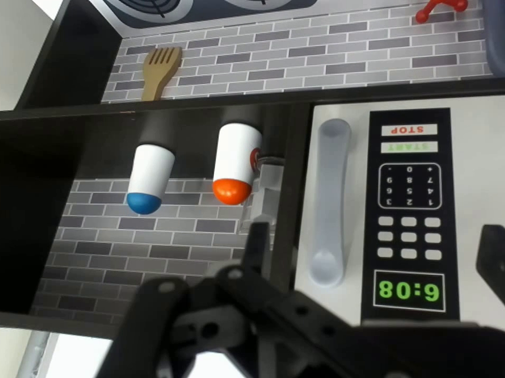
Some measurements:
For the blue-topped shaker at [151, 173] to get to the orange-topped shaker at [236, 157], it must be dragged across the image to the right.
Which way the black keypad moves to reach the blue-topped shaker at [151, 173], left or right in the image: left.
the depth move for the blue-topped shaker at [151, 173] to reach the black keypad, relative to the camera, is closer
